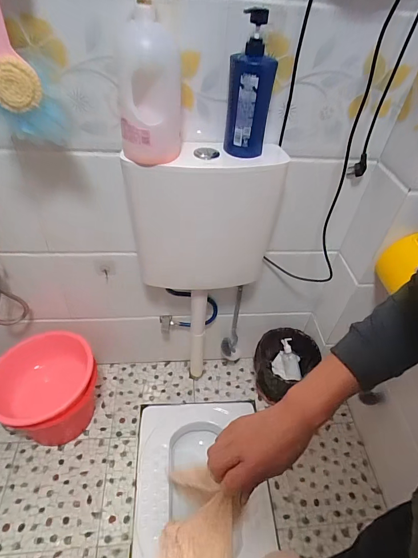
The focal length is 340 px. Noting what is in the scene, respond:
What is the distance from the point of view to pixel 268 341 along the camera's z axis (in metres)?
1.313

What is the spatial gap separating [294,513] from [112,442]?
0.633 m

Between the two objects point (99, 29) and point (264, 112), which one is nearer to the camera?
point (99, 29)

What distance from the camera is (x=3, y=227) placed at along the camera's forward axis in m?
0.880

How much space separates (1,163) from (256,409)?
1.148 meters

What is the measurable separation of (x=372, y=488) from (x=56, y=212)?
1298 millimetres

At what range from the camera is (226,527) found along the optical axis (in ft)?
1.217

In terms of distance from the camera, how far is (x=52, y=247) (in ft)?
3.114

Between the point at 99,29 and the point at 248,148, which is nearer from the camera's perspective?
the point at 99,29

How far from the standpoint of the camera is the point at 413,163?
741 millimetres

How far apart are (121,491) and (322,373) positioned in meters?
0.934

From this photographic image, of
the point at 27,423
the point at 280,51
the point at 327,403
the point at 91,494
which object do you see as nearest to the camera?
the point at 327,403

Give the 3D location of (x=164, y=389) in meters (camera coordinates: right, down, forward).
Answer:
(-0.172, 0.431, 1.330)

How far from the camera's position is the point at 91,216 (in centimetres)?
93.2

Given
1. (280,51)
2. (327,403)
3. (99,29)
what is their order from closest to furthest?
(327,403), (99,29), (280,51)

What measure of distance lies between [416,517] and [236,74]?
74.5 centimetres

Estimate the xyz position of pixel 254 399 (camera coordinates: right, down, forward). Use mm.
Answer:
(177, 469, 1330)

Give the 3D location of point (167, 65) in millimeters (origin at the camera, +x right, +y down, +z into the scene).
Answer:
(-82, -419, 666)

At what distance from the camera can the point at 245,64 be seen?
641 mm

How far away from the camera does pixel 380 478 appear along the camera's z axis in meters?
1.142

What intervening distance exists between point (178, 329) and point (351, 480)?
2.526 ft

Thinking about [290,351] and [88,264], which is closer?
[88,264]

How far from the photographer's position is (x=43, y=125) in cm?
61.5
